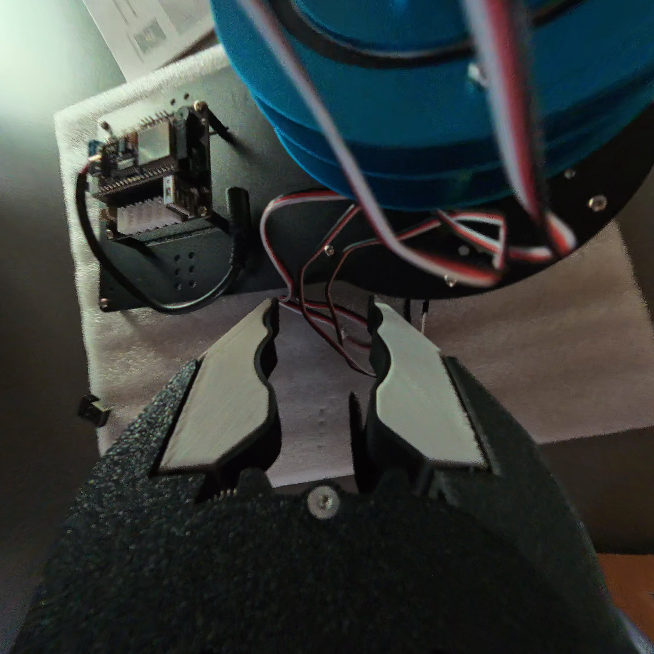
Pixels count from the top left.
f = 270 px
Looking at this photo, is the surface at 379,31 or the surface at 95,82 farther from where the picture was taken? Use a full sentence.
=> Of the surface at 379,31 and the surface at 95,82, the more remote from the camera is the surface at 95,82.
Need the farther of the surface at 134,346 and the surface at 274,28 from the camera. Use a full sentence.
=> Comparing the surface at 274,28 and the surface at 134,346, the more distant object is the surface at 134,346.
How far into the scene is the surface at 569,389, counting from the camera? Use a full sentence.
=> From the viewpoint of this photo, the surface at 569,389 is 13.6 cm away.
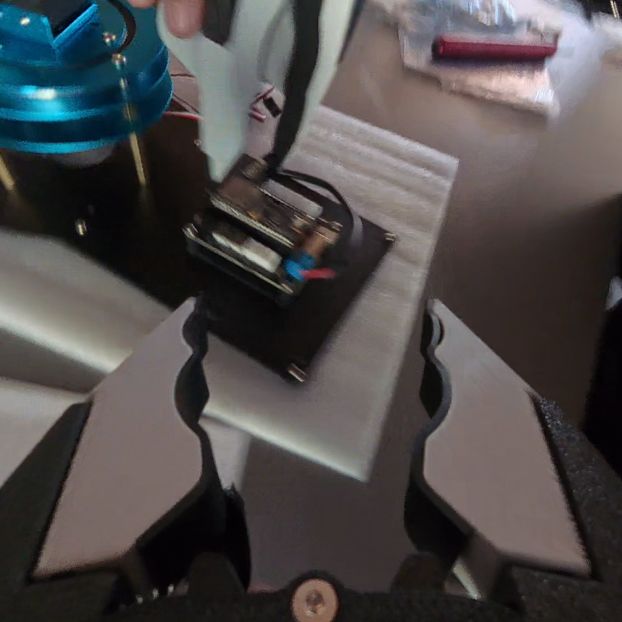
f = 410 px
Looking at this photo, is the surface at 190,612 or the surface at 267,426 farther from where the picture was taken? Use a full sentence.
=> Of the surface at 190,612 and the surface at 267,426, the more remote from the camera is the surface at 267,426.
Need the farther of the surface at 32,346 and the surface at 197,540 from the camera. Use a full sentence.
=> Comparing the surface at 197,540 and the surface at 32,346, the more distant object is the surface at 32,346.
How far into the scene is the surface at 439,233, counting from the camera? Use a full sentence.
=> From the viewpoint of this photo, the surface at 439,233 is 30.3 cm away.
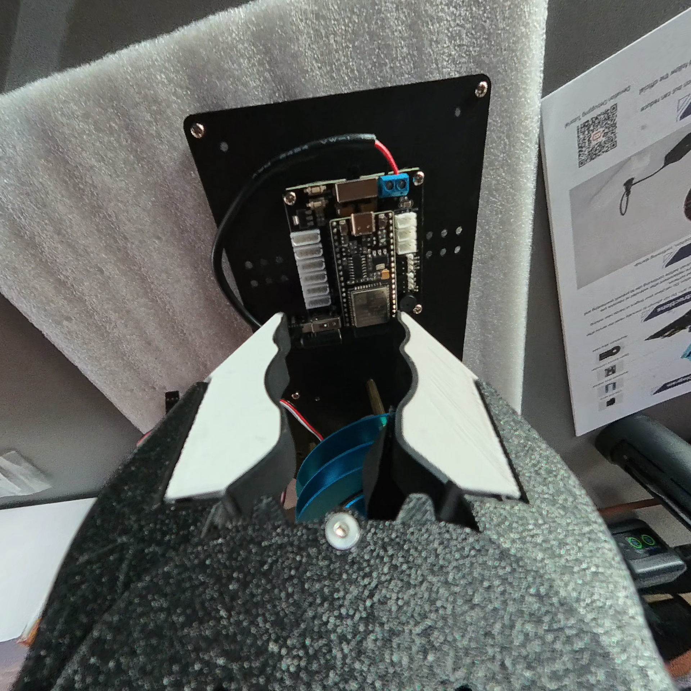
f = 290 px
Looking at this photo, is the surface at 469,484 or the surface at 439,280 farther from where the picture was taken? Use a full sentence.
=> Of the surface at 469,484 and the surface at 439,280, the more remote from the camera is the surface at 439,280.
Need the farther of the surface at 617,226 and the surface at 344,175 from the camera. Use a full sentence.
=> Comparing the surface at 344,175 and the surface at 617,226, the more distant object is the surface at 617,226.
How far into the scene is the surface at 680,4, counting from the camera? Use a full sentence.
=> From the viewpoint of this photo, the surface at 680,4 is 12.7 cm away.
